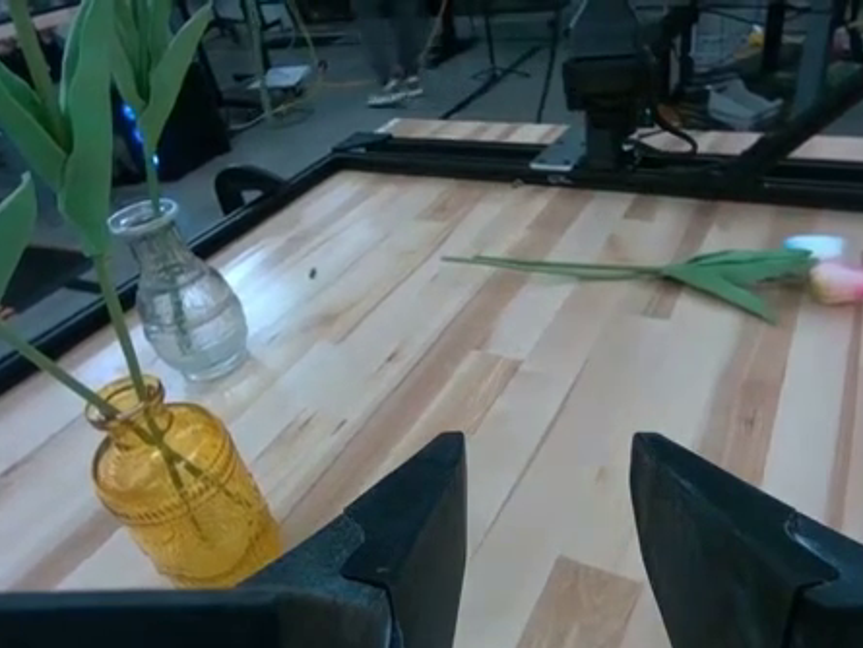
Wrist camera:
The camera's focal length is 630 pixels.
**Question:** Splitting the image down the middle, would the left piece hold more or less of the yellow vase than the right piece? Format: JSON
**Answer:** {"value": "more"}

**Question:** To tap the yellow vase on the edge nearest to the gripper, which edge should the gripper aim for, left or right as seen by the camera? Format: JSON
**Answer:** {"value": "right"}

